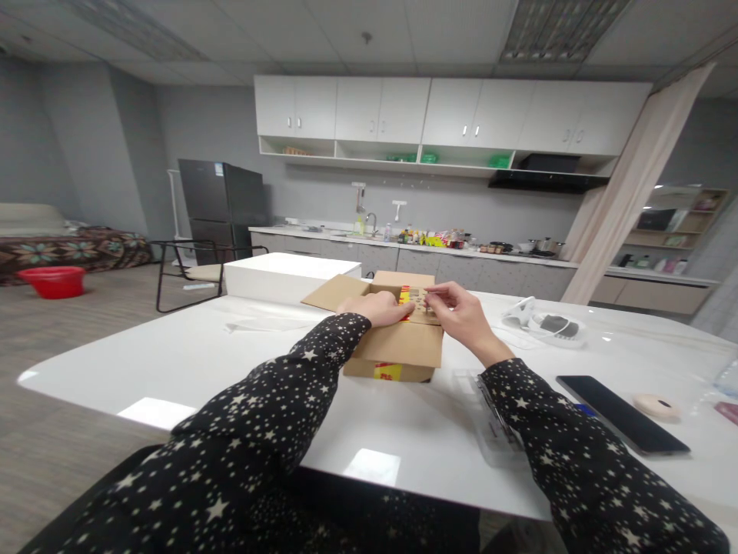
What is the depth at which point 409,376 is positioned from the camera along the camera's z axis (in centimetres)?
40.7

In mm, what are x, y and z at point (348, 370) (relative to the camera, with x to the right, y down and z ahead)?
(-34, 214, 424)

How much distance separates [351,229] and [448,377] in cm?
281.3

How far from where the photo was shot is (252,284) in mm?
789

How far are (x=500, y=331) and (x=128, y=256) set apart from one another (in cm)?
506.6

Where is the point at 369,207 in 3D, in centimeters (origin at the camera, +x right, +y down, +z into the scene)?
(2.0, -109.0, 290.2)

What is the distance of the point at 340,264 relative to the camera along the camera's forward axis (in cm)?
82.3

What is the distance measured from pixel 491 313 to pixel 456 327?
0.551 meters

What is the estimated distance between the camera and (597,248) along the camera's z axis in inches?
70.93

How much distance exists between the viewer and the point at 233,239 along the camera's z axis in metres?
3.064

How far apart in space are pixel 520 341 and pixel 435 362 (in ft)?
1.350

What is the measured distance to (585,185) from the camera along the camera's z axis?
1.989 meters

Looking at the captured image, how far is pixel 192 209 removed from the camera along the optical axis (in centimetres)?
288.3

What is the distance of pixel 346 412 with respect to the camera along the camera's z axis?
13.84 inches

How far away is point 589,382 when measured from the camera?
1.320 feet

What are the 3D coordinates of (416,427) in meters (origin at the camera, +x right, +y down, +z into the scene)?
(0.064, 0.274, 0.319)

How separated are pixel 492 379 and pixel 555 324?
434 millimetres

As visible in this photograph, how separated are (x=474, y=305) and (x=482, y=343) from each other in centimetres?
6.6
